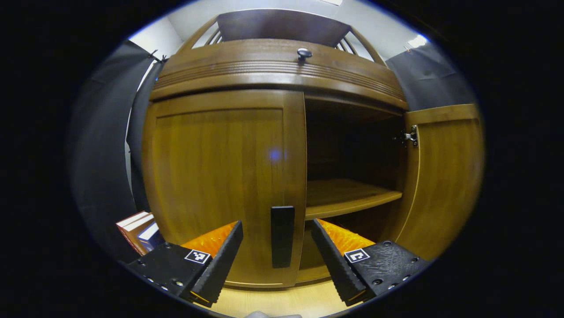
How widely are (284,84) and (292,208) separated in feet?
0.626

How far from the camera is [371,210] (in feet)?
1.149

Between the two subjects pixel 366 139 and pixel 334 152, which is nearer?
pixel 366 139

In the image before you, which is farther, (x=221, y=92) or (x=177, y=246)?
(x=221, y=92)

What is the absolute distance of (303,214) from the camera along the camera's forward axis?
19.0 cm

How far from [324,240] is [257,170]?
123mm

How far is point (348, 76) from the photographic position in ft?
0.594

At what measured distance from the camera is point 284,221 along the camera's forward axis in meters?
0.166

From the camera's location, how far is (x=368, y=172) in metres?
0.381

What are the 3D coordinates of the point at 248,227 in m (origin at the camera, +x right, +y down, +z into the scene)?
(-0.046, 0.112, 0.184)

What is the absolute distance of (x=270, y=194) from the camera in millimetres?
184

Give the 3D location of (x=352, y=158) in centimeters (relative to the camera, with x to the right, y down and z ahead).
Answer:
(27.0, -0.8, 47.1)

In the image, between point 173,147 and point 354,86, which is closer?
point 173,147

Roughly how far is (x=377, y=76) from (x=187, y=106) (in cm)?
35.9

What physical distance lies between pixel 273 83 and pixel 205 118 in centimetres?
11.0

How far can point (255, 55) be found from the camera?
6.46 inches

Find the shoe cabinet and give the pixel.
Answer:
[277, 66]

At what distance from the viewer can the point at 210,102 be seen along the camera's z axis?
0.164 meters
